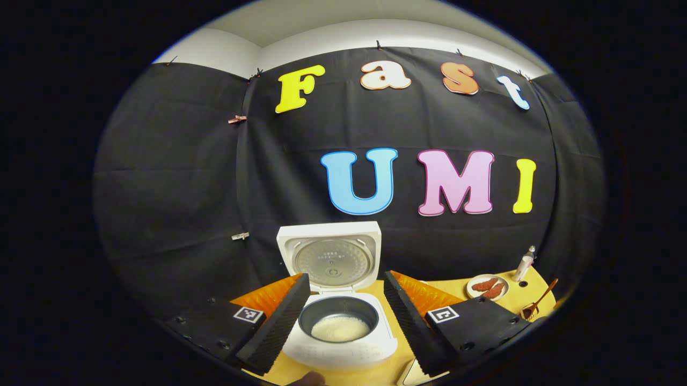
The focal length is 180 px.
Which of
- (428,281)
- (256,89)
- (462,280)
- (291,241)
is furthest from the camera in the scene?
(256,89)

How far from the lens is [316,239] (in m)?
0.358

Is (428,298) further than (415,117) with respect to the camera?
No

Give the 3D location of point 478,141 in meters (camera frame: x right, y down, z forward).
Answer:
(0.567, -0.269, 0.525)

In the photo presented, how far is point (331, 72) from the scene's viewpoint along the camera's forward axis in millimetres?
664

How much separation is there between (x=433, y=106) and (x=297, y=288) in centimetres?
81.0

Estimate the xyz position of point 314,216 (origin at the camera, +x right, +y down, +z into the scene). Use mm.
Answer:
(-139, 101, 791)

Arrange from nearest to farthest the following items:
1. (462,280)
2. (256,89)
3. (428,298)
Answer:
(428,298)
(462,280)
(256,89)

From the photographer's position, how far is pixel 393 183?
0.669 meters

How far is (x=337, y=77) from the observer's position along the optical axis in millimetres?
661

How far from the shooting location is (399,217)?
2.241ft

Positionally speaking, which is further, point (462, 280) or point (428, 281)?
point (428, 281)

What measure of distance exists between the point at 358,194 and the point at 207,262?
2.689ft

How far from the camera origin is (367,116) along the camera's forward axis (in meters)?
0.658

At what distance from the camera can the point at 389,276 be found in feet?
0.438

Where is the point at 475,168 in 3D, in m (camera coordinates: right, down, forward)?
(0.536, -0.139, 0.545)

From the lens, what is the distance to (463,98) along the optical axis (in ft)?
1.692

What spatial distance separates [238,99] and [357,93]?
28.35 inches

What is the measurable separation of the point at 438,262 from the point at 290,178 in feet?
2.693

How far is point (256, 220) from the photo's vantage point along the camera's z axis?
841mm

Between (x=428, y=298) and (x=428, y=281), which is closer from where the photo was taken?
(x=428, y=298)

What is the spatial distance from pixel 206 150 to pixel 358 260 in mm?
861

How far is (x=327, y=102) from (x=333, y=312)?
3.095ft
